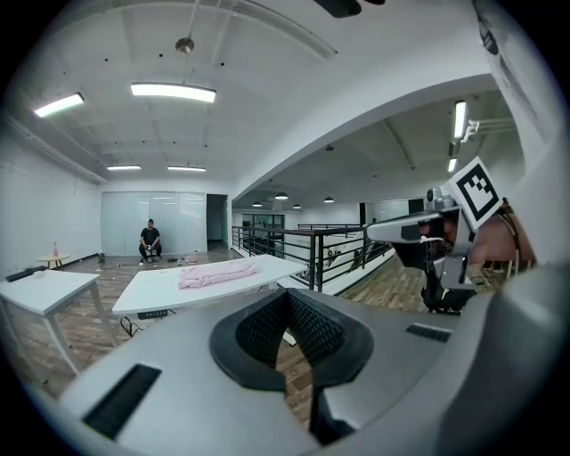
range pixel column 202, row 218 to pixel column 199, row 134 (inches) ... 125
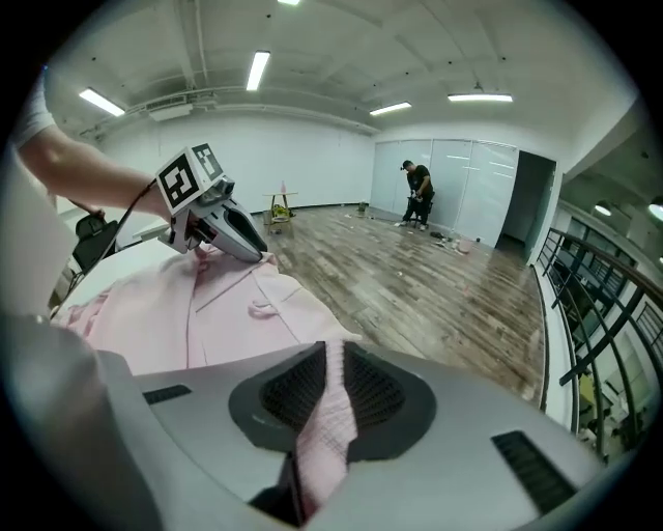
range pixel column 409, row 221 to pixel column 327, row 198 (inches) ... 103
